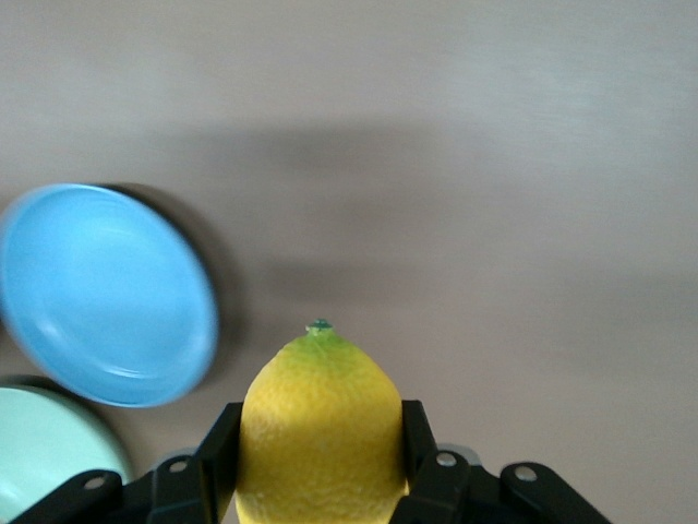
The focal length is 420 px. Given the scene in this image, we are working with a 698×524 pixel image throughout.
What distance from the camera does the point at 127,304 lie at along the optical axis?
1.201 ft

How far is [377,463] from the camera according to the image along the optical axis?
13.0 cm

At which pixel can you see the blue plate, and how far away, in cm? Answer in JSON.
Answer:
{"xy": [104, 295], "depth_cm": 36.8}

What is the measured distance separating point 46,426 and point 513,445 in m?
0.453

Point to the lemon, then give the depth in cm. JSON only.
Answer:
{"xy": [320, 431], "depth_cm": 12.8}

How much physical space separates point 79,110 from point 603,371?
1.490ft

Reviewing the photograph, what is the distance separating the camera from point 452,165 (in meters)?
0.291

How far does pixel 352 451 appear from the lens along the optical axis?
0.418ft

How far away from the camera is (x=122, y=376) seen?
386mm

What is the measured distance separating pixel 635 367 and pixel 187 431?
1.294ft

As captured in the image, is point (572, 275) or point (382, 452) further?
point (572, 275)

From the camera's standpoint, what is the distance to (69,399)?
418 millimetres

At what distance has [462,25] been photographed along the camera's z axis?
264 millimetres

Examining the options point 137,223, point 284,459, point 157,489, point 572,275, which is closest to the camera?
point 157,489

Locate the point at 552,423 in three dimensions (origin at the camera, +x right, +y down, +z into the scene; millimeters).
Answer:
(160, 127, 333)

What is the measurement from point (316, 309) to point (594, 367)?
0.216 m

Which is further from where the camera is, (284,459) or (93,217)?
(93,217)

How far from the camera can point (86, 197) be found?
33.7 cm

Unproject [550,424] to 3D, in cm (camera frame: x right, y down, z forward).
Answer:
(15.8, 12.8, 33.4)
